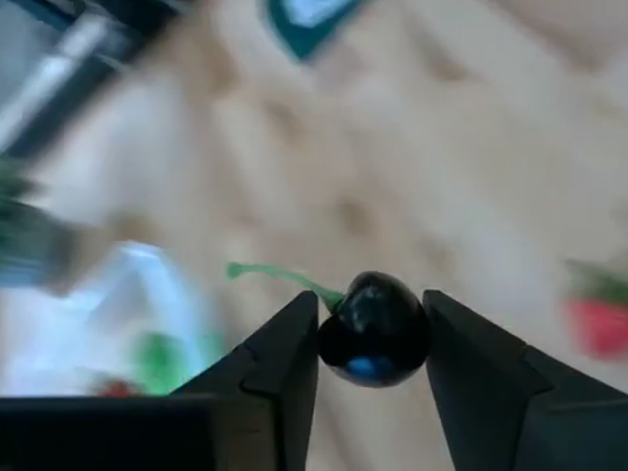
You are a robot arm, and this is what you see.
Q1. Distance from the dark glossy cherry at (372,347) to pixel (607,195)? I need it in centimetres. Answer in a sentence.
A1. Pixel (607,195) and the dark glossy cherry at (372,347) sit about 17.9 cm from each other.

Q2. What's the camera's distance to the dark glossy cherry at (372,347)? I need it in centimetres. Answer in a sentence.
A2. Relative to the camera, the dark glossy cherry at (372,347) sits at a depth of 9.4 cm.

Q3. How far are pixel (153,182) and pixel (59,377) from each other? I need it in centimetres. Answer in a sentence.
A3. The segment joining pixel (153,182) and pixel (59,377) has a length of 20.5 cm.

